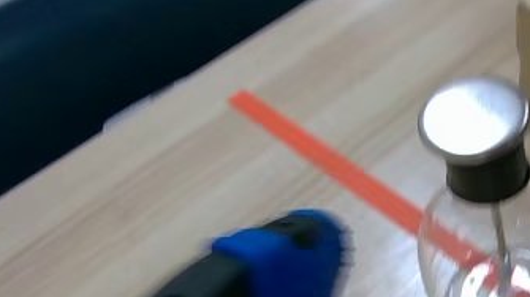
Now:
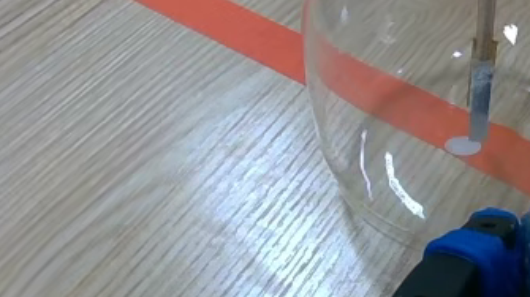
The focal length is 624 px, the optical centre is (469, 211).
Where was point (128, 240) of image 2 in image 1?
out of view
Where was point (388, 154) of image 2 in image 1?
[465, 292]
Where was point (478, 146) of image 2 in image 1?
[513, 292]
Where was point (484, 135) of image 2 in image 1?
[518, 286]
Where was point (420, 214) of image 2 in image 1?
out of view
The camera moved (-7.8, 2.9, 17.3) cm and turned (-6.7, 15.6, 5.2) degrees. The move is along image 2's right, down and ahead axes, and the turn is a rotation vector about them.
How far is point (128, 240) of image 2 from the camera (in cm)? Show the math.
Match in image 1: out of view, so can't triangulate
Estimated depth ≈ 18.3 cm
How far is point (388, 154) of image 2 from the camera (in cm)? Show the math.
Match in image 1: (465, 292)
Lens distortion: small
Without the rotation = (465, 292) rotated by (6.7, -15.6, -5.2) degrees = (296, 228)
Disparity in x = 296 − 388 = -92 px
Pixels from centre = 296 − 469 = -173 px
Depth = (focal length × move right − pixels from centre × move ahead) / disparity = (624 × (-7.8) − (-173) × 17.3) / (-92) = (-4867.2 − (-2992.9)) / (-92) = -1874.3 / (-92) = 20.4 cm
